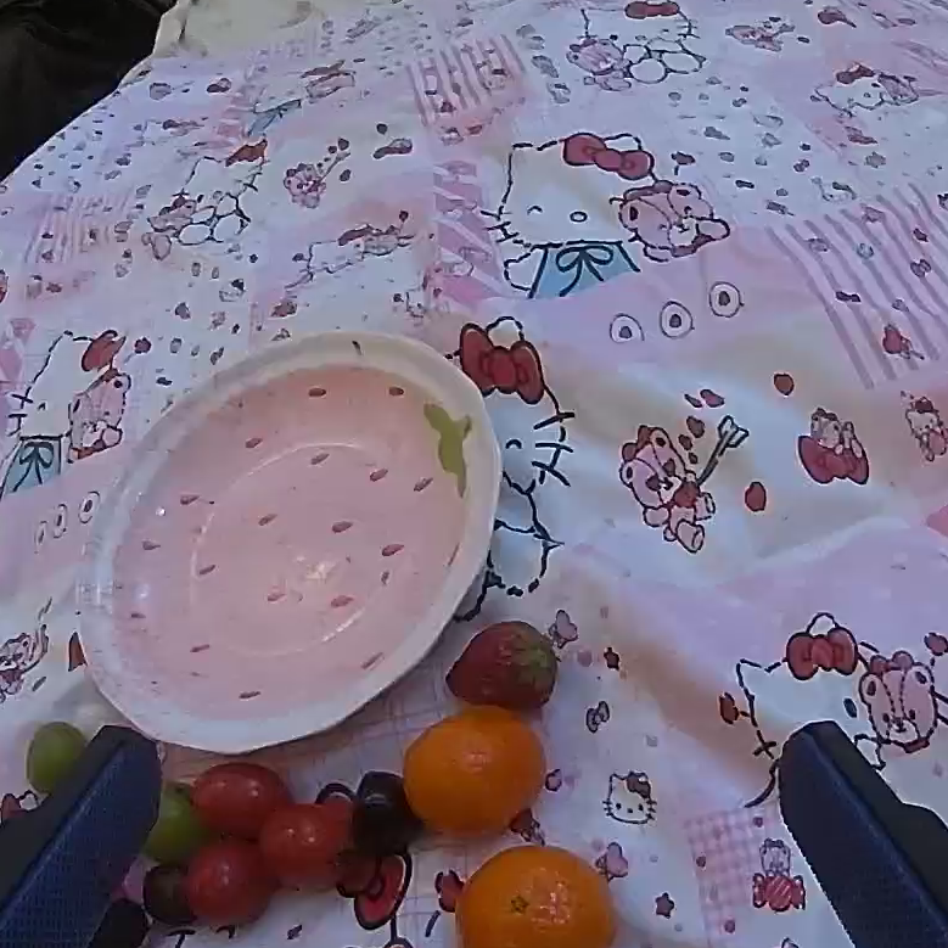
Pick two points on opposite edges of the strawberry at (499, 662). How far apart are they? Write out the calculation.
Actual size ≈ 3.2 cm
Endpoints: (459, 657), (557, 670)
Size in the image = √((557 − 459)² + (670 − 657)²) = 99 px
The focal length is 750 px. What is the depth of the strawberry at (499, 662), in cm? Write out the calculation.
Depth = focal length × actual size / size in the image = 750 × 3.2 / 99 = 24.2 cm
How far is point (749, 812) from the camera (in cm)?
19.6
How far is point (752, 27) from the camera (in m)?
0.411
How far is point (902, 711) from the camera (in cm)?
18.6
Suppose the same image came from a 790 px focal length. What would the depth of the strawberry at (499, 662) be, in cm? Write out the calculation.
Depth = focal length × actual size / size in the image = 790 × 3.2 / 99 = 25.5 cm
